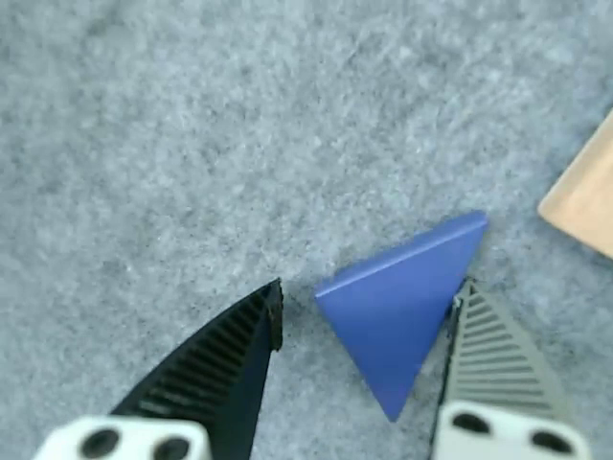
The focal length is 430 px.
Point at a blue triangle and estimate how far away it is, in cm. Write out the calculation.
Location: (386, 304)
Edges: (341, 271), (443, 319)
Apparent span = √((443 - 341)² + (319 - 271)²) = 113 px
Real span ≈ 2.8 cm
Depth = focal length × real span / apparent span = 430 × 2.8 / 113 = 10.7 cm
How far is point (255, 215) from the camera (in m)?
0.115
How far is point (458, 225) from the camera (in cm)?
10.3
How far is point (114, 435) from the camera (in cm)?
7.3
